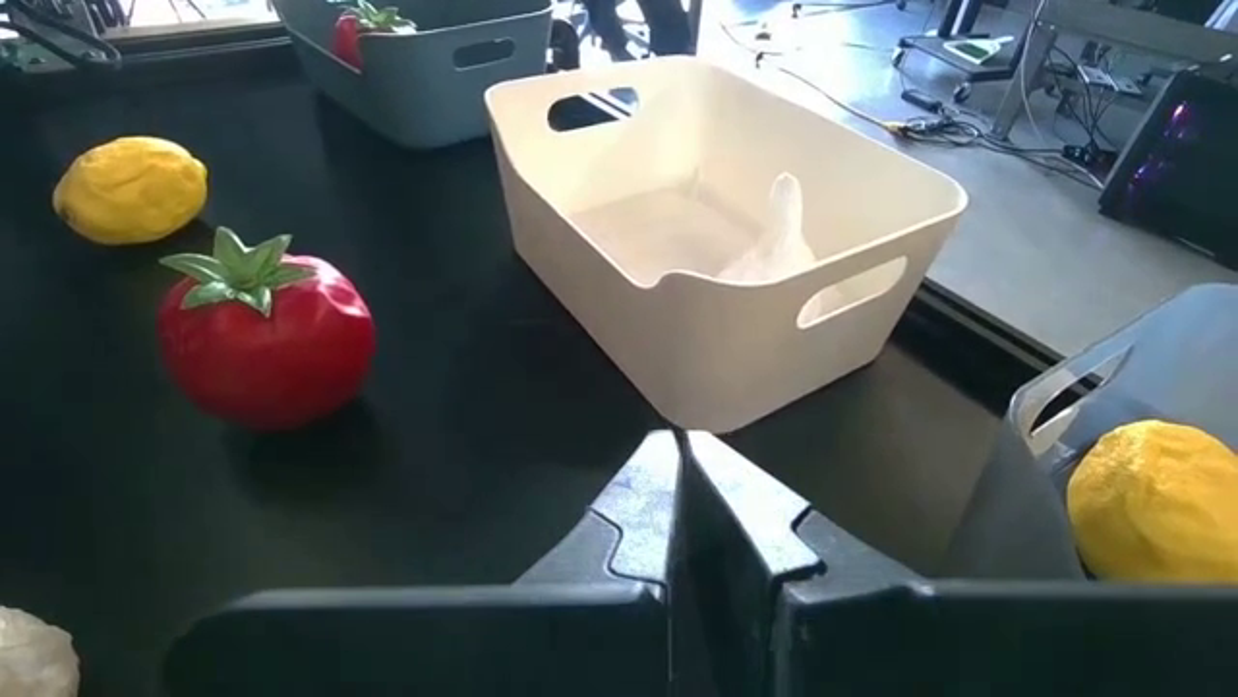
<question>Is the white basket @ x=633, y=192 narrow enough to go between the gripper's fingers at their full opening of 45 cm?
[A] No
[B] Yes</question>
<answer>B</answer>
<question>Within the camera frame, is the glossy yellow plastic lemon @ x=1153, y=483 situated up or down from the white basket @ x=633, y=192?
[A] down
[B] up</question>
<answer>A</answer>
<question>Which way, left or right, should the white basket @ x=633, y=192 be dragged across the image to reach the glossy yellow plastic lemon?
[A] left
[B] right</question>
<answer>B</answer>
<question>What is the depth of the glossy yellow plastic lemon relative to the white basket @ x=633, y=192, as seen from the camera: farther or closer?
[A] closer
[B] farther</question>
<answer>A</answer>
